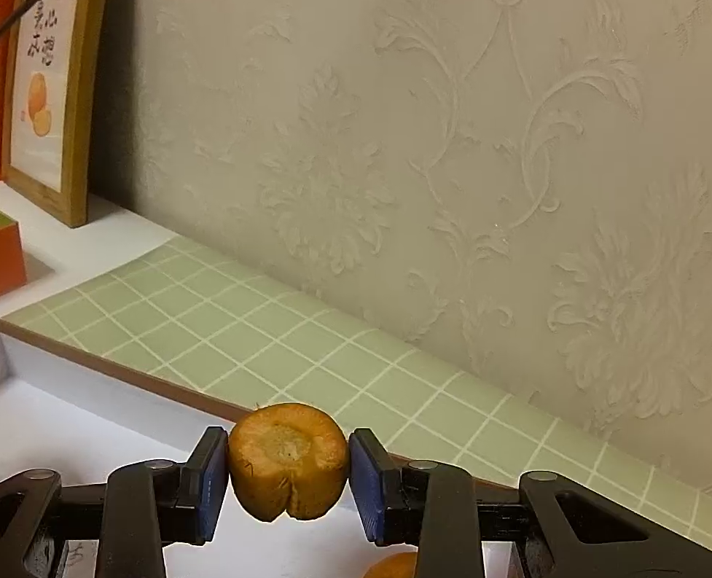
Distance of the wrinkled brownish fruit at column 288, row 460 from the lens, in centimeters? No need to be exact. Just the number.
13
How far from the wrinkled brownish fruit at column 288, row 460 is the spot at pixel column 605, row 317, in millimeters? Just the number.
271
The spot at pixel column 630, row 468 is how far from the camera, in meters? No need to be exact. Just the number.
0.31
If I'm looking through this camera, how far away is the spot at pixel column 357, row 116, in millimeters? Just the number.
394
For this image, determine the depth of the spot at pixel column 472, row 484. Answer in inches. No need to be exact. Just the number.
4
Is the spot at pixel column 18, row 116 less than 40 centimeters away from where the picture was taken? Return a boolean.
False
